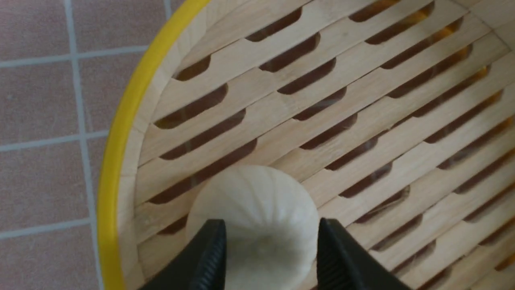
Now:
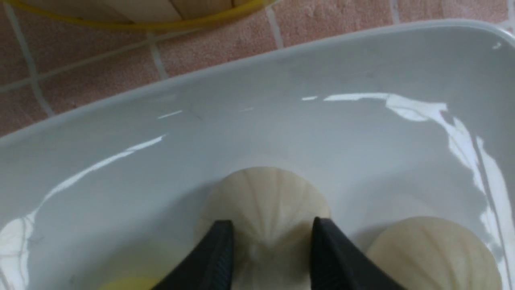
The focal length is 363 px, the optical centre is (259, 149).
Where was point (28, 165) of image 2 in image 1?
out of view
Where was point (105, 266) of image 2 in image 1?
out of view
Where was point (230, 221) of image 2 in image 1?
on the gripper
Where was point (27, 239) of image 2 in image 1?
out of view
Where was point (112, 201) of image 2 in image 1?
out of view
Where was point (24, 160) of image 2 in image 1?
out of view
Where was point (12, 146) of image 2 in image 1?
out of view
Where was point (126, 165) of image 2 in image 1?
out of view
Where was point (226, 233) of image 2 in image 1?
on the gripper
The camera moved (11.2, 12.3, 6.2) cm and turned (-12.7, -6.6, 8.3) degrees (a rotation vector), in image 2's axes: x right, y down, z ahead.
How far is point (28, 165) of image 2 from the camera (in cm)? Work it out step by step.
Same point in image 1: out of view, so can't triangulate
Estimated depth ~ 13.3 cm
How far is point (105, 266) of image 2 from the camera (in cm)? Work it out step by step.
Same point in image 1: out of view, so can't triangulate
Estimated depth ~ 15.0 cm
